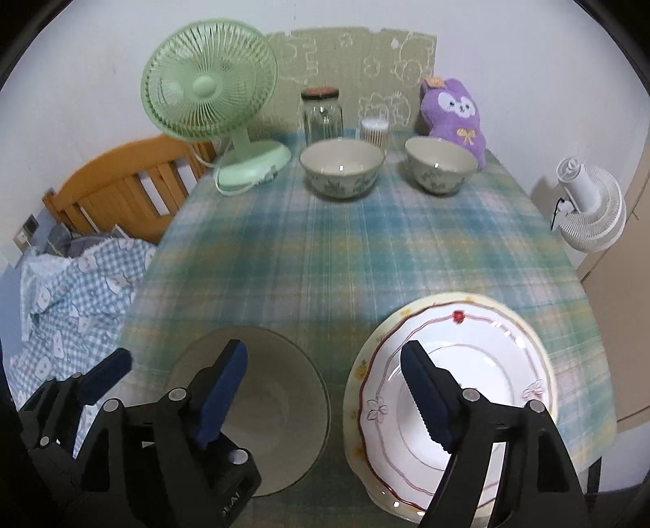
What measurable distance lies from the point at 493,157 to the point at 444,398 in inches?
25.18

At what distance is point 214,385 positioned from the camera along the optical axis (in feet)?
0.262

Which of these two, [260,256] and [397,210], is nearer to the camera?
[260,256]

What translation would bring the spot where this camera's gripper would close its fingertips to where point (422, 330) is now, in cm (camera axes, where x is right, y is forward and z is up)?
(8.0, 6.2, -0.6)

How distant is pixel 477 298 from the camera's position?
0.665 ft

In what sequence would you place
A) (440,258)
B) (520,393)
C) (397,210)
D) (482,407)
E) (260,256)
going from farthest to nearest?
(397,210) → (260,256) → (440,258) → (520,393) → (482,407)

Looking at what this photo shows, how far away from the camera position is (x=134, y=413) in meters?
0.061

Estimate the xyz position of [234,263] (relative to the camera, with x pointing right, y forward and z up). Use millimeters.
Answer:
(-117, 316, 19)

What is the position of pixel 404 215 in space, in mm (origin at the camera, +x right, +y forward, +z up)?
(118, 344, 91)

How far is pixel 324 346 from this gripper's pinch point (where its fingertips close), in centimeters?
11.6

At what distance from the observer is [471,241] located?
1.002ft

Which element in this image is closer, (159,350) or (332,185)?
(159,350)

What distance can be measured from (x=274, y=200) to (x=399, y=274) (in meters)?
0.235

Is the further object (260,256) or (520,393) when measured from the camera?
(260,256)

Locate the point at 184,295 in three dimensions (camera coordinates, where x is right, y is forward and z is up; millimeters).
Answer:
(-181, 292, -22)

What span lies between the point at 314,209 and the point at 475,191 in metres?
0.294

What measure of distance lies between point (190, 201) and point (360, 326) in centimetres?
39.6

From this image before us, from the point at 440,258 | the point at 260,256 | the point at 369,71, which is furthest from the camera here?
the point at 369,71

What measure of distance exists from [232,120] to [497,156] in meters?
0.675

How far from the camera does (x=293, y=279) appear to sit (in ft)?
0.961

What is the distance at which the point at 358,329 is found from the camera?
9.79 inches

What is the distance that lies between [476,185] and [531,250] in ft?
0.558

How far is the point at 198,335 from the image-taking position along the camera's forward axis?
25.7 cm

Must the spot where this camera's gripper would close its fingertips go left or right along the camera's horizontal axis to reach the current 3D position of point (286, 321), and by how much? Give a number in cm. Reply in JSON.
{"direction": "left", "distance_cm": 4.0}

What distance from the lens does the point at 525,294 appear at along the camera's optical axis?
246 millimetres

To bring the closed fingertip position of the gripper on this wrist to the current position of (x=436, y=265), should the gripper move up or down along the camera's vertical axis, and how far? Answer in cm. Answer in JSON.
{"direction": "up", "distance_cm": 5.2}

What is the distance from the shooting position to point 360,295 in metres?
0.272
